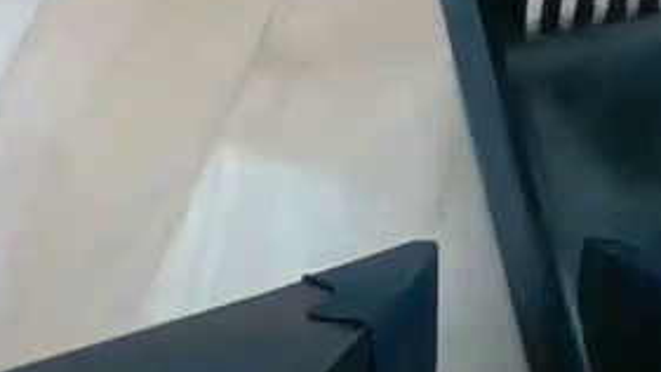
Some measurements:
<question>Let me check the distance from the spot at pixel 71,81 to the spot at pixel 215,57. (in millimeters)</question>
<answer>37 mm.</answer>
<question>What's the distance from my viewpoint to the spot at pixel 215,57 in millimeters?</question>
<answer>202 mm.</answer>
<question>What distance is the spot at pixel 158,123 from the camera at in millimeters?</question>
<answer>198 mm.</answer>
<question>Estimate the camera's range to the spot at pixel 582,17. (in millimeters)</question>
<answer>178 mm.</answer>
<question>Give the 3D distance separating the spot at pixel 344,201 and the spot at pixel 158,123. (in millimeters)</question>
<answer>51 mm.</answer>
<question>Which lies at the greater depth: the spot at pixel 269,90 or the spot at pixel 354,319?</question>
<answer>The spot at pixel 269,90.</answer>
<question>Can you estimate how far the spot at pixel 269,90 is from the spot at pixel 354,319 in millimeters?</question>
<answer>136 mm.</answer>
